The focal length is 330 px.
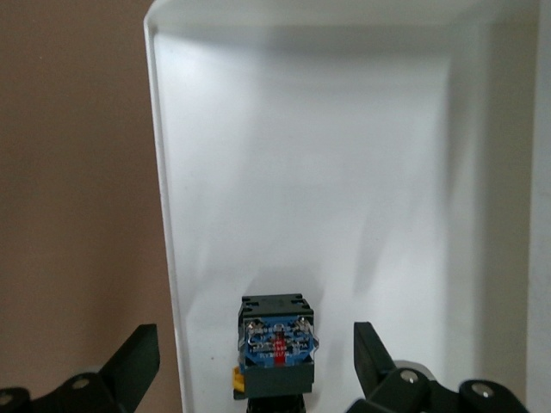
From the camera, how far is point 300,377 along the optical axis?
0.156 m

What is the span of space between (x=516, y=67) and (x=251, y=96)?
145mm

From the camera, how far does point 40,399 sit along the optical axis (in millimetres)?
104

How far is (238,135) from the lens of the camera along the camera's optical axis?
6.59 inches

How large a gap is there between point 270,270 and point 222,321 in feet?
0.123

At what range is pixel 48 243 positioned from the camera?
296mm

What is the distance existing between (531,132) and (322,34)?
0.130 m

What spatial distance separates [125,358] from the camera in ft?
0.390

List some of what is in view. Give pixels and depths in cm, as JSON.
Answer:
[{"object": "button", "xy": [275, 344], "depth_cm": 15.4}]

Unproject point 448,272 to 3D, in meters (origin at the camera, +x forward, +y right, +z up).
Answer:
(0.192, 0.099, -0.037)

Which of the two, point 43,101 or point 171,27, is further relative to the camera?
point 43,101

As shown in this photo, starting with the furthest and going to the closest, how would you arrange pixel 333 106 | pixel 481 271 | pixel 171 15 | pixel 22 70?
pixel 22 70, pixel 481 271, pixel 333 106, pixel 171 15

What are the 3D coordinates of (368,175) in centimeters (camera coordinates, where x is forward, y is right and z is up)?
(17.9, 4.9, 1.7)

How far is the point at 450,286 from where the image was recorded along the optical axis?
0.635ft

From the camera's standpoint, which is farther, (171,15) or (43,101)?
(43,101)

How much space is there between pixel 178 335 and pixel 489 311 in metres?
0.181

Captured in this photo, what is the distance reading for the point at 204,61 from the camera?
0.160 m

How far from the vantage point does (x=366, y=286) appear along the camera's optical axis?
0.187 metres
